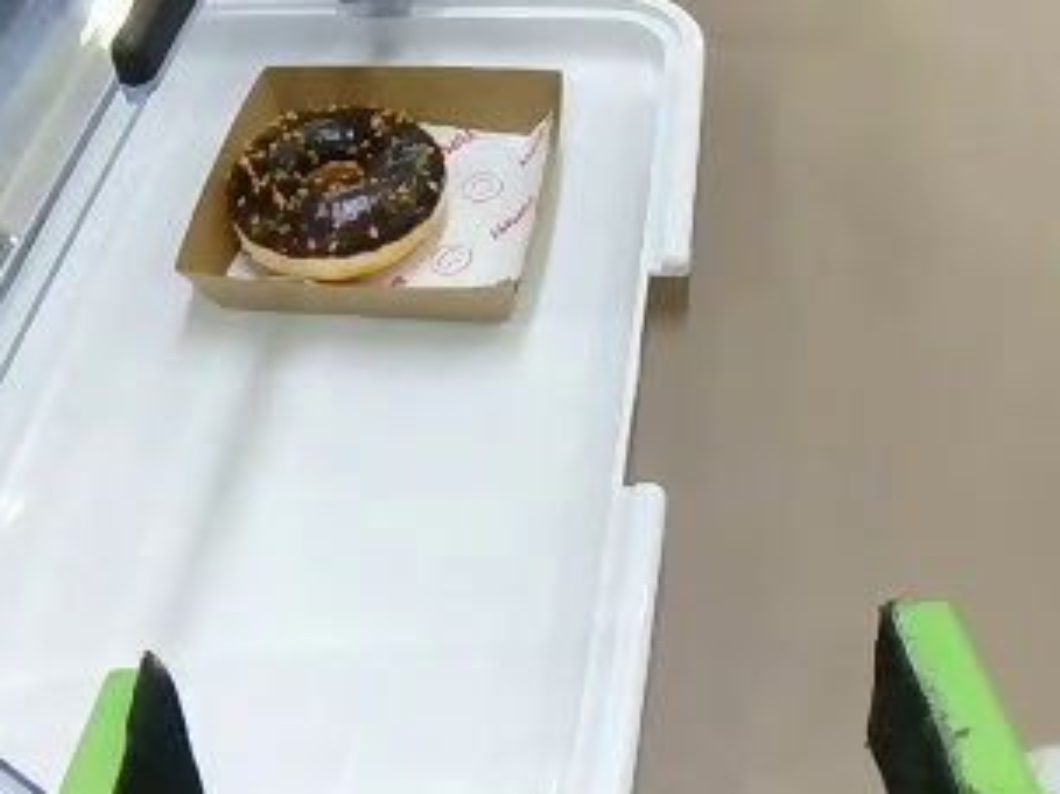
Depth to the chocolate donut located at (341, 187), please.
53 cm from the camera.
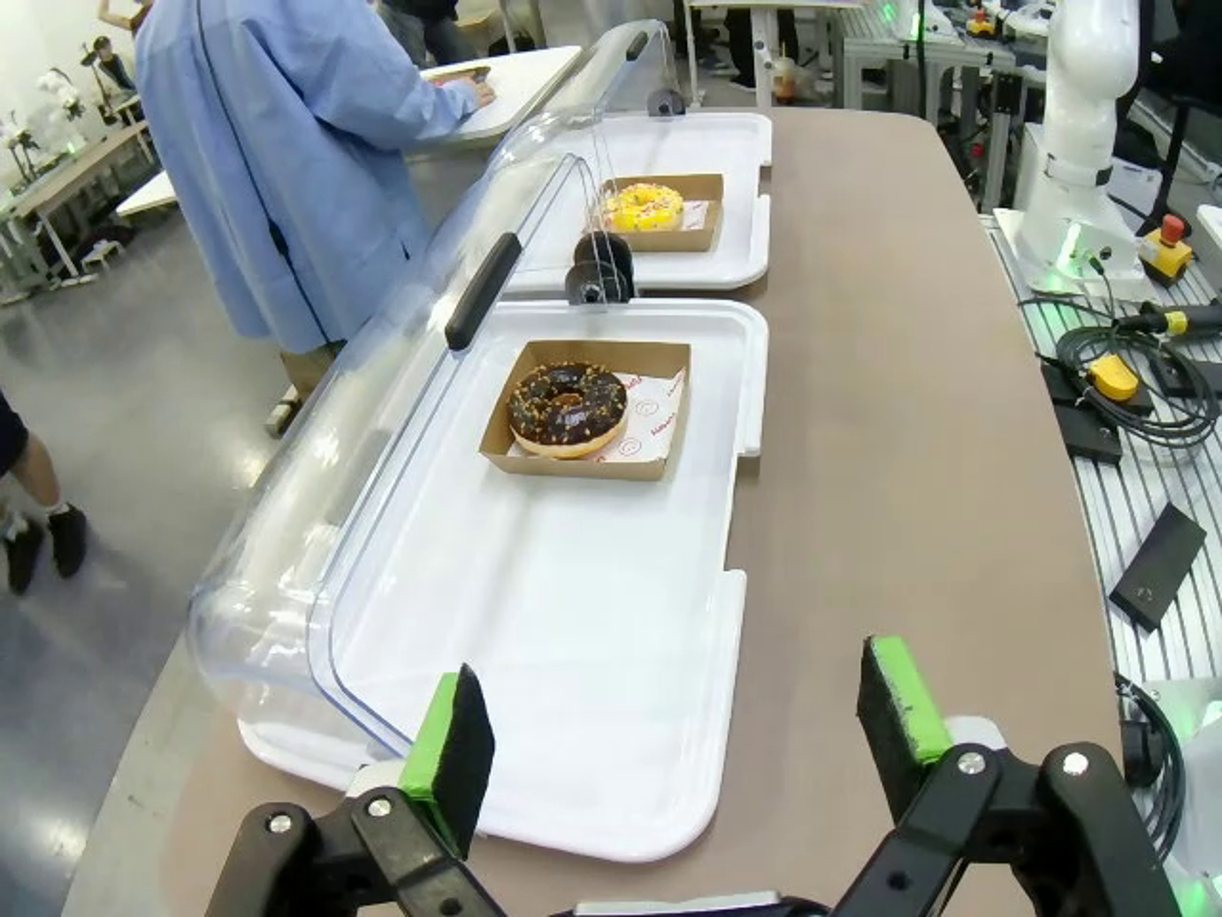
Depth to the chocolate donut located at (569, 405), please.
52 cm from the camera.
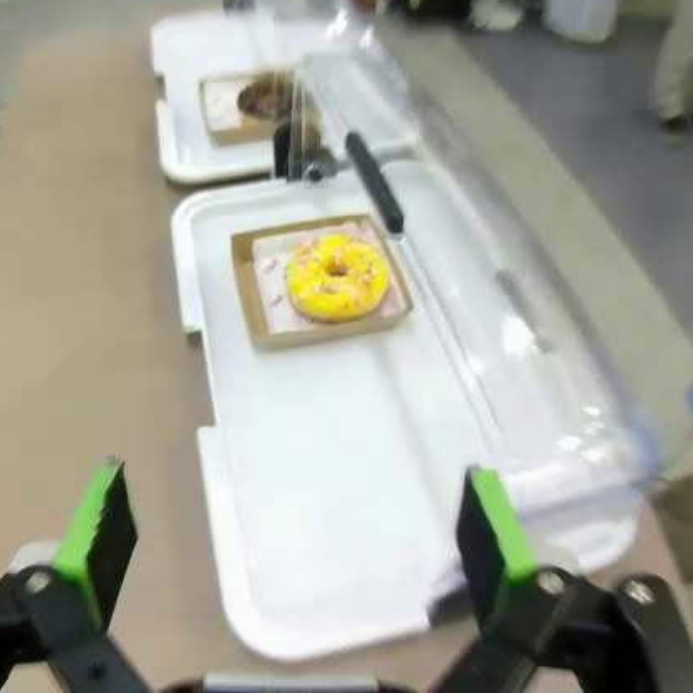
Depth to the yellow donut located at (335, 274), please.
54 cm from the camera.
